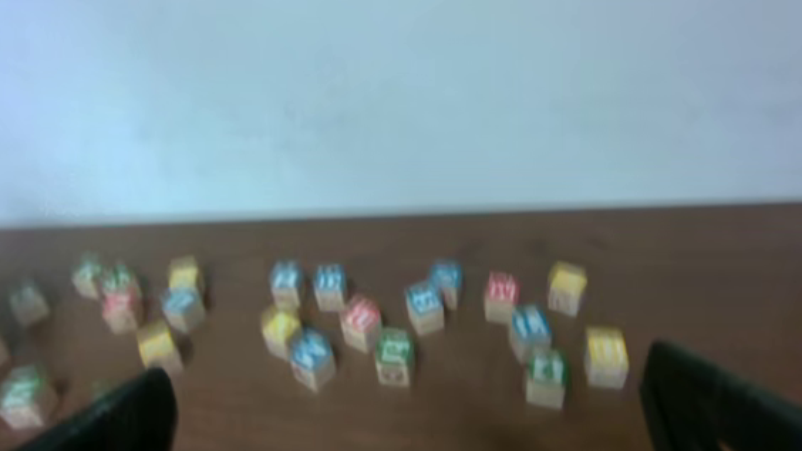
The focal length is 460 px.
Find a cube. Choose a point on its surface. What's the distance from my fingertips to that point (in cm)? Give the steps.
Where the fingertips would meet: pixel (392, 392), depth ≈ 9.5 cm
Cube: pixel (605, 353), depth ≈ 39.7 cm
Ahead = object depth − fingertip depth = 39.7 − 9.5 = 30.2 cm
Right of the fingertips ≈ 18.3 cm
Down from the fingertips ≈ 7.8 cm
Distance = √(ahead² + right² + down²) = √(30.2² + 18.3² + 7.8²) = 36.2 cm
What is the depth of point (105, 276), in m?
0.578
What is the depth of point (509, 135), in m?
0.590
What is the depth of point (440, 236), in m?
0.612
